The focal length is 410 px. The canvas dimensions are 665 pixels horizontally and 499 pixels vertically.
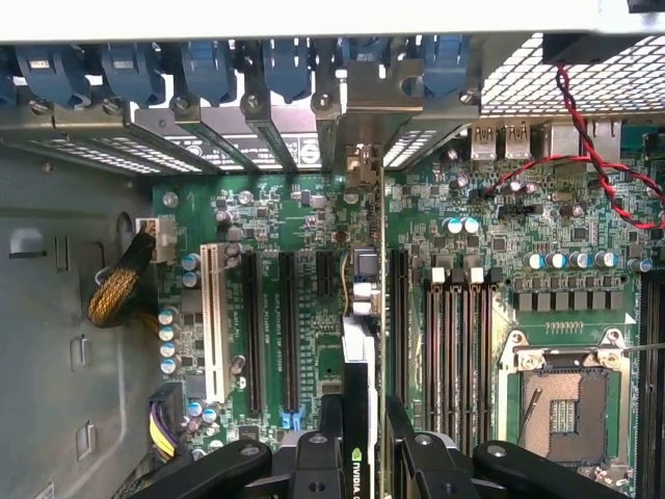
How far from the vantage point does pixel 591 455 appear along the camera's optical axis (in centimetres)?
23.5

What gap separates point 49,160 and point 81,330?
7.1 centimetres

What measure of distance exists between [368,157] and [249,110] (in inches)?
2.11

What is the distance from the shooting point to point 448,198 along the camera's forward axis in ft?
0.748

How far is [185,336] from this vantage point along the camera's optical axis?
0.230 metres

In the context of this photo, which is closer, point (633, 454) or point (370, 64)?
point (370, 64)

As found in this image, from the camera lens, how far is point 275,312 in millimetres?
231

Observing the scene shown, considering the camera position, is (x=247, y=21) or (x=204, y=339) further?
(x=204, y=339)

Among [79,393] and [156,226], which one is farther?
[156,226]

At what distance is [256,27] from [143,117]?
0.065m

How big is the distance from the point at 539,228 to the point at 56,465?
25.4cm

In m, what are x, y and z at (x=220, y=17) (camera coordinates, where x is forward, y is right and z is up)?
(0.074, -0.020, 0.044)

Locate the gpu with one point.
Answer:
(358, 359)

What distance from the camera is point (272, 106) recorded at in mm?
118

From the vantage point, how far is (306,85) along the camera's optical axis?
10.8cm

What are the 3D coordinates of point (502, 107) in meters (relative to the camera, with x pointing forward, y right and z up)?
(0.181, 0.076, 0.065)

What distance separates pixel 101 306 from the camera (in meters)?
0.162

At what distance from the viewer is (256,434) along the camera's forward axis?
235mm
